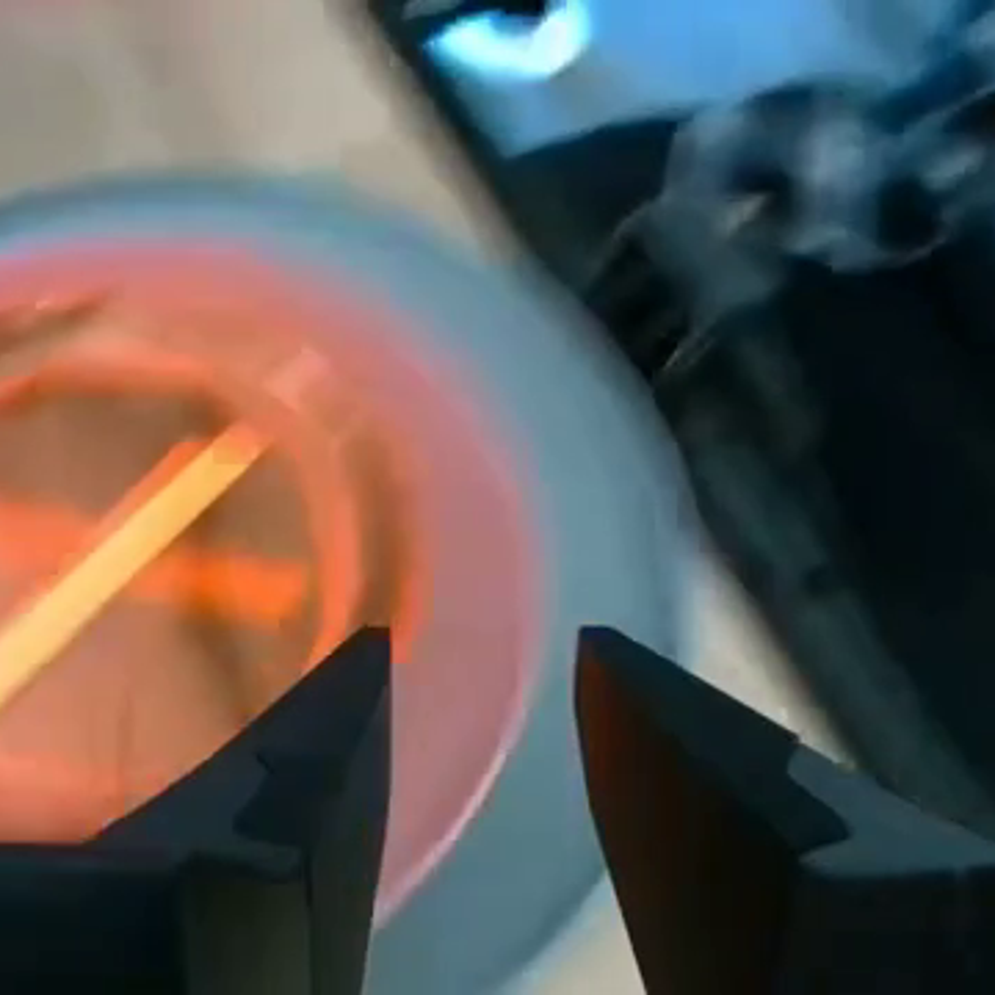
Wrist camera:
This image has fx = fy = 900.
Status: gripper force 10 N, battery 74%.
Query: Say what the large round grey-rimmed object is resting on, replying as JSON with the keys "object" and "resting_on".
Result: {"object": "large round grey-rimmed object", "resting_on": "beige surface"}
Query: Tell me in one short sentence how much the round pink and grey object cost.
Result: I can't tell from the photo how much the round pink and grey object cost.
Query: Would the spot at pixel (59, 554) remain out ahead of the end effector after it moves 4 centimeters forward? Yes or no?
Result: yes
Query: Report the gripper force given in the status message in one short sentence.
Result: The gripper force is 10 N.
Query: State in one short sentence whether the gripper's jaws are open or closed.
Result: The gripper's jaws are open.
